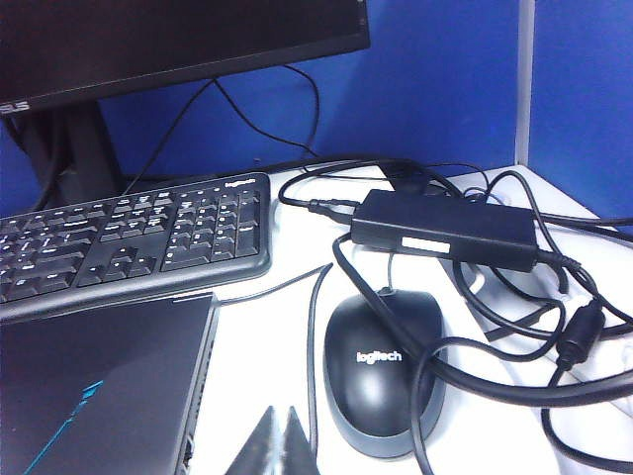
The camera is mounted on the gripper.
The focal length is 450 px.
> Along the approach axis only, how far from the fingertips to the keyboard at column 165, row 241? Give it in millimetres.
253
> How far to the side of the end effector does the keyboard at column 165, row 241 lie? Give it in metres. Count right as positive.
-0.127
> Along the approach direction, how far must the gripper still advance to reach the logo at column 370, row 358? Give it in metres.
0.083
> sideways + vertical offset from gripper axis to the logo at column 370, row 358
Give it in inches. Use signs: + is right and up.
(1.1, -2.8)
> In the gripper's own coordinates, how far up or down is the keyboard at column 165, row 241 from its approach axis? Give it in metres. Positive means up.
-0.119
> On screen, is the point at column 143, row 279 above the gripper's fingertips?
yes
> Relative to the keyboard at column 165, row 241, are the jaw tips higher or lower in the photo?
lower
